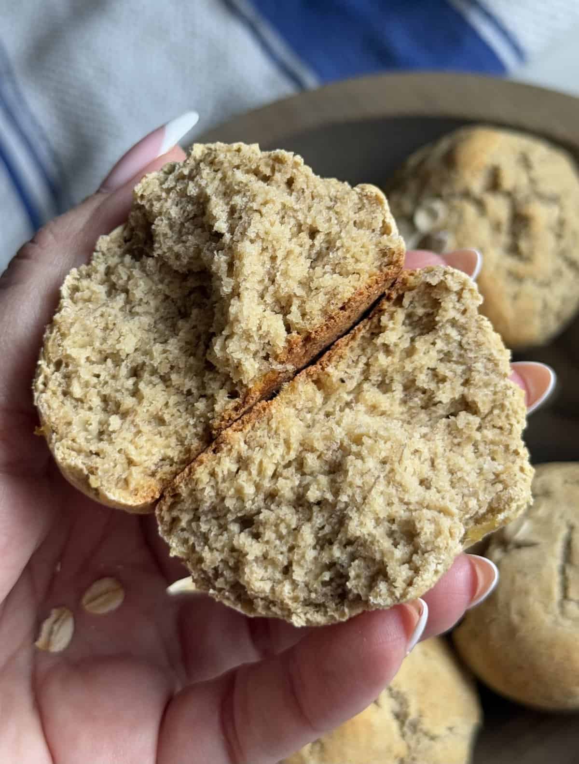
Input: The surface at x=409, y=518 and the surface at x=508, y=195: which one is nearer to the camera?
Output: the surface at x=409, y=518
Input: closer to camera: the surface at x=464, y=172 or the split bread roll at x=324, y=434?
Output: the split bread roll at x=324, y=434
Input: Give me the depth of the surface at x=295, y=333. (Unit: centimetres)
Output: approx. 21.4 cm
